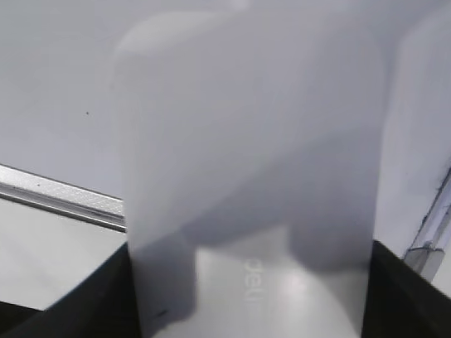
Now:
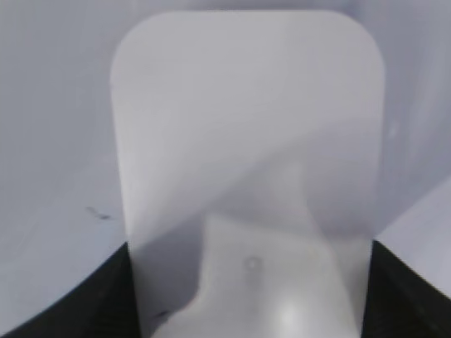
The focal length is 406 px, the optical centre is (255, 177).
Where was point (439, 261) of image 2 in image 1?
out of view
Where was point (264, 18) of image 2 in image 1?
out of view
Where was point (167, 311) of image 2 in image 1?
moved
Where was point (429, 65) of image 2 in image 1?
out of view
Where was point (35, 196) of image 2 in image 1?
out of view
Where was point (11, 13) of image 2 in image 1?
out of view
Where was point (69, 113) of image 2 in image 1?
out of view
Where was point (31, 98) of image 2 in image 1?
out of view
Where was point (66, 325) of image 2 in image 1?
on the gripper
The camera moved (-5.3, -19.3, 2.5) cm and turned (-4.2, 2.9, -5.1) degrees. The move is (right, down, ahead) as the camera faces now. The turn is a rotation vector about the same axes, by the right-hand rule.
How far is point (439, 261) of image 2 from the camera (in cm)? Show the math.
Match in image 1: out of view, so can't triangulate
Estimated depth ≈ 16.6 cm
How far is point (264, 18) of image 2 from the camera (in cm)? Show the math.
Match in image 1: out of view, so can't triangulate
Estimated depth ≈ 9.3 cm
